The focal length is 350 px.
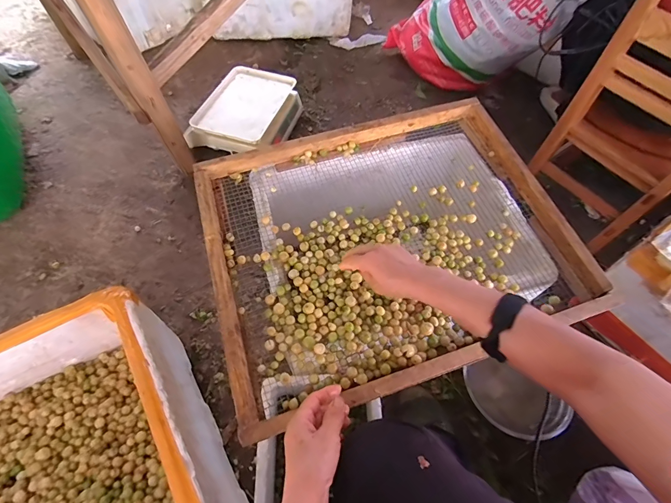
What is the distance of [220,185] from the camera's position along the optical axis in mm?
645

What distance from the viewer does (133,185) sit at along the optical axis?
1024mm

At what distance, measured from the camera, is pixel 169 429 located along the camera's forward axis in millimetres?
465

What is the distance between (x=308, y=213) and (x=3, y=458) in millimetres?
691

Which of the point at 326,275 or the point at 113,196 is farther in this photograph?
the point at 113,196

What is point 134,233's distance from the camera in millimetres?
948

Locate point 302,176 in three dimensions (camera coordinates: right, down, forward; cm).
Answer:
(-6.3, -14.3, 66.3)

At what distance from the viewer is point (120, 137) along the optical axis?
1.116m

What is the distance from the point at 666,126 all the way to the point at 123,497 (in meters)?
1.145

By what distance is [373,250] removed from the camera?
48.3 cm

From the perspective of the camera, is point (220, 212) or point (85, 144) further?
point (85, 144)

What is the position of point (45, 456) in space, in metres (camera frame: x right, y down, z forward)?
(-0.443, 0.312, 0.532)

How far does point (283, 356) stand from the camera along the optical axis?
50.7cm

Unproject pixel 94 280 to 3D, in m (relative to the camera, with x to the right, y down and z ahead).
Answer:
(-0.602, 0.073, 0.870)

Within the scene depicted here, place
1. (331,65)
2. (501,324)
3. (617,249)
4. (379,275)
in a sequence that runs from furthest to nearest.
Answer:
(331,65) > (617,249) > (379,275) > (501,324)

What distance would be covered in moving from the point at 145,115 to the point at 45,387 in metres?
0.621

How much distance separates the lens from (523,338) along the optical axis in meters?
0.359

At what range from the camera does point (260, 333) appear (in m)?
0.548

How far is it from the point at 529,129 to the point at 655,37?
62.2 cm

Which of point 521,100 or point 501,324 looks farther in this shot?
point 521,100

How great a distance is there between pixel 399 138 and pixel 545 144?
1.479 feet

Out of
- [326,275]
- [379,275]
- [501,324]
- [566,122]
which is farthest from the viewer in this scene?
[566,122]

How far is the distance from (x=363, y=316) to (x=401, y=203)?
23.2 cm
